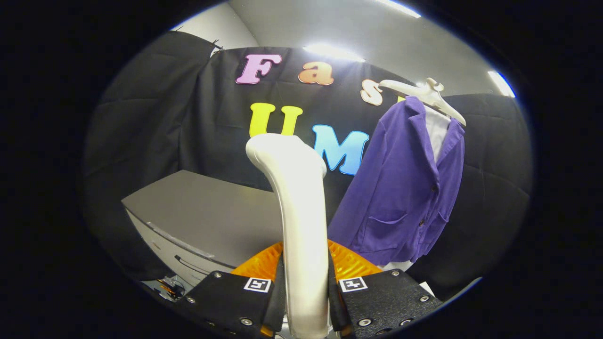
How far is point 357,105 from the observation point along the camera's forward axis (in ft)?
2.882

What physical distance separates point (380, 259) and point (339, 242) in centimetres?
16.9

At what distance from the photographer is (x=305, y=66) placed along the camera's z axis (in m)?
0.800

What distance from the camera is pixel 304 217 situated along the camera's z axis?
10.8 cm

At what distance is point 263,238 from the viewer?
0.882 feet

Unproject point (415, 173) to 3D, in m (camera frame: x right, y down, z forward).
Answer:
(0.296, -0.005, 0.340)

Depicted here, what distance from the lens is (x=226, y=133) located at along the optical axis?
808 millimetres

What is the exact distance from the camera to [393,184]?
0.351 metres

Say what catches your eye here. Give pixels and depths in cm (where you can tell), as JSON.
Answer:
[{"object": "white shirt", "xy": [435, 129]}, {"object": "cream hanger", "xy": [423, 93]}, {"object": "grey cabinet", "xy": [207, 216], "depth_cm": 28.1}, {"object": "jacket", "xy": [400, 189], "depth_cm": 35.2}, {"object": "white garment steamer", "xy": [302, 221], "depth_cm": 10.7}, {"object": "plain black cloth wall", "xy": [155, 117]}]

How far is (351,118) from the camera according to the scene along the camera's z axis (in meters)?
0.897

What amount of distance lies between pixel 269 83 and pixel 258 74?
0.367 ft

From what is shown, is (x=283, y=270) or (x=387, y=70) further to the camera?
(x=387, y=70)

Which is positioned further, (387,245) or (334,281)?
(387,245)

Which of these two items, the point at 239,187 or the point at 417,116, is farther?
the point at 239,187

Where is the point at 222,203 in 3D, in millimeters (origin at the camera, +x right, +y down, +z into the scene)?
(-212, 82, 349)

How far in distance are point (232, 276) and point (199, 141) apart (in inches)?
38.62

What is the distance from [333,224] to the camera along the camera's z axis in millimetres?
461

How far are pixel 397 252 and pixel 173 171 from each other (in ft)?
4.005
